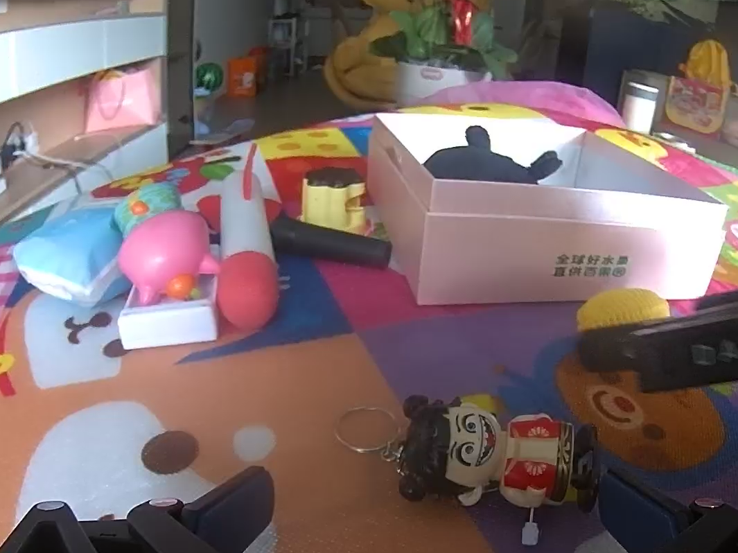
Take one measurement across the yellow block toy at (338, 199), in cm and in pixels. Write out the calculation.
Physical span ≈ 3.8 cm
Edge pixels: (301, 198), (361, 201)
Span in pixels = √((361 - 301)² + (201 - 198)²) = 60 px
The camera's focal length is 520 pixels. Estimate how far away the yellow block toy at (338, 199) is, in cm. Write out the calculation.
Distance = focal length × physical span / span in pixels = 520 × 3.8 / 60 = 32.9 cm
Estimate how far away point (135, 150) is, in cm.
174.9
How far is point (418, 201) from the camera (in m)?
0.26
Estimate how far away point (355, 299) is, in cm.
27.4
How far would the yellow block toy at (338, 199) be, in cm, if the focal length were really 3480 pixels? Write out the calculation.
Distance = focal length × physical span / span in pixels = 3480 × 3.8 / 60 = 220.4 cm
